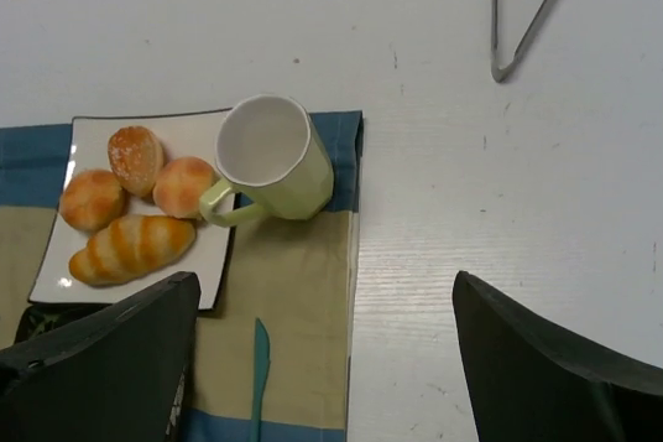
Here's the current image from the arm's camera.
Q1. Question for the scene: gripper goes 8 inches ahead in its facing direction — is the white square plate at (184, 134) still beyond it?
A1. Yes

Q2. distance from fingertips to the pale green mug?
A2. Approx. 11.8 inches

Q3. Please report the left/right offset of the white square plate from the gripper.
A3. 6.7 inches left

